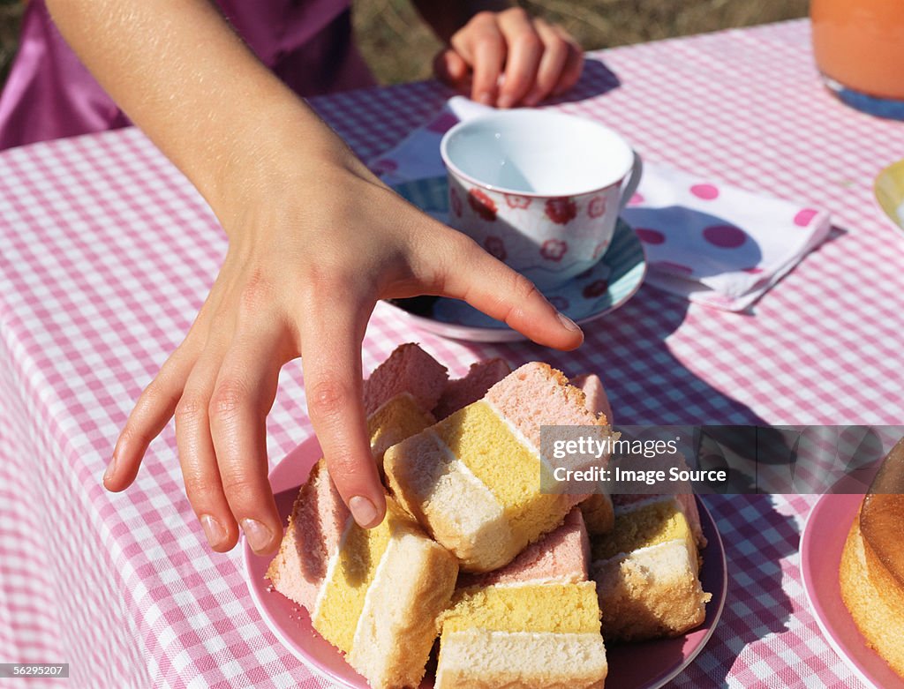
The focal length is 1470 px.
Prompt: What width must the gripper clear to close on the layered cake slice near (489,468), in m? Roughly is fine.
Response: 0.06 metres

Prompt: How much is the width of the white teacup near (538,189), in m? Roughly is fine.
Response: 0.09 metres

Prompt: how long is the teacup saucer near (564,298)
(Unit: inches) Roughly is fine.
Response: 5 inches

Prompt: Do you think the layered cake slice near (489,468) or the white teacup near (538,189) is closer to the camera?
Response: the layered cake slice

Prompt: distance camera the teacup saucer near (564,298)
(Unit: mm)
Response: 752 millimetres

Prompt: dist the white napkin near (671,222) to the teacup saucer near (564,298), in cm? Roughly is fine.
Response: 12 centimetres

